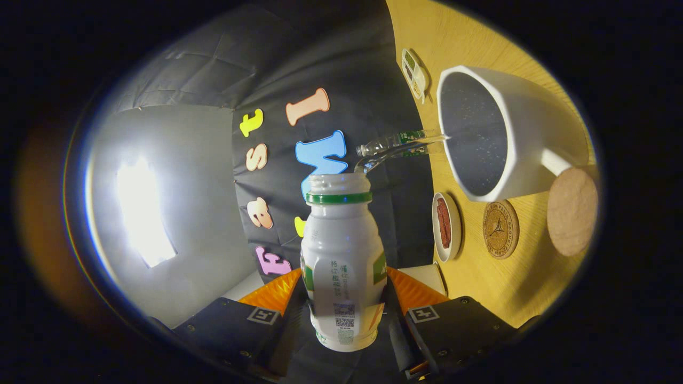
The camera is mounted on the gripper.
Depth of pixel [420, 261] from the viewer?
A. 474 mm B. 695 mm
B.

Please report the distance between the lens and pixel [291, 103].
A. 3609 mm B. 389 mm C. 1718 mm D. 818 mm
D.

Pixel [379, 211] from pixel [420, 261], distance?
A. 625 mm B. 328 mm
B.

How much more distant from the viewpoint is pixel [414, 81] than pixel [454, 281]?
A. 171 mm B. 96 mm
B.

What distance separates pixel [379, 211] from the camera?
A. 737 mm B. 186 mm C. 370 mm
A.

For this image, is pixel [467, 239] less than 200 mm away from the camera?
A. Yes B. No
B.

